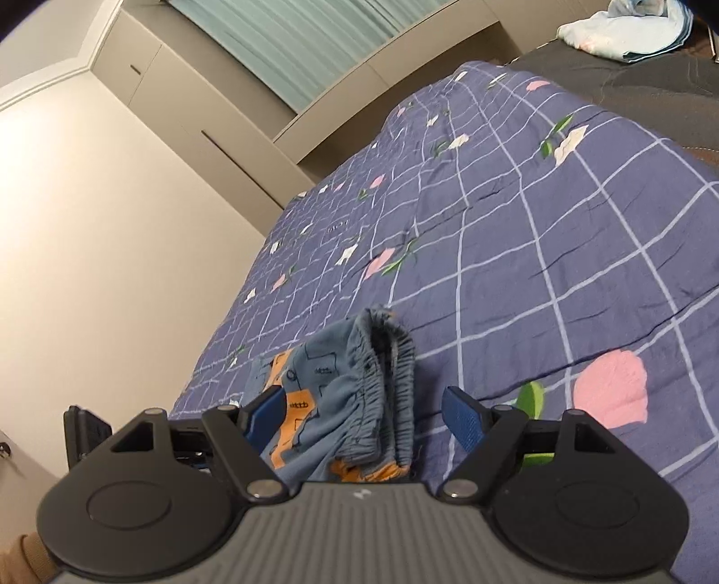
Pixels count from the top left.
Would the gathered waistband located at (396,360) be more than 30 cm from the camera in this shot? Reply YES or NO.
NO.
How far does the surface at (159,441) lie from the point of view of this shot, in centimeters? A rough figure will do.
7 cm.
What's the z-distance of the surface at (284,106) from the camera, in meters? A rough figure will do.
1.93 m.
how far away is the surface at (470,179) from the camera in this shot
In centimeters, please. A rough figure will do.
36 cm.
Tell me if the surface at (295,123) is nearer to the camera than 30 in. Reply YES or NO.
NO.
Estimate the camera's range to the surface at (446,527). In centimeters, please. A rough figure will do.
5 cm.
